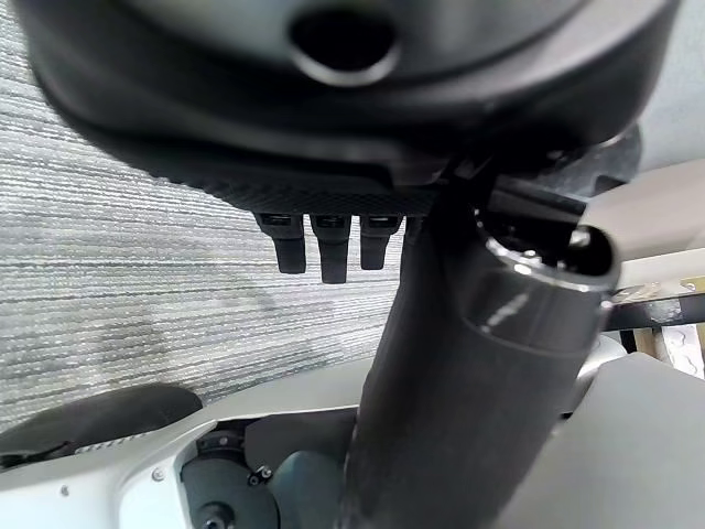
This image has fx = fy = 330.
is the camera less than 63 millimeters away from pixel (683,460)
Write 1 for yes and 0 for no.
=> 0
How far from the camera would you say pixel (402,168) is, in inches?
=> around 2.2 inches
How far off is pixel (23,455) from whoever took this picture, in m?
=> around 0.162 meters
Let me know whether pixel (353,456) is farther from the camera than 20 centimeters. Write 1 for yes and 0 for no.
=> 0
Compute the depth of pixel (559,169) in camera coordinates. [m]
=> around 0.054 meters
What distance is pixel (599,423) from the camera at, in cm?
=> around 14.0 centimeters
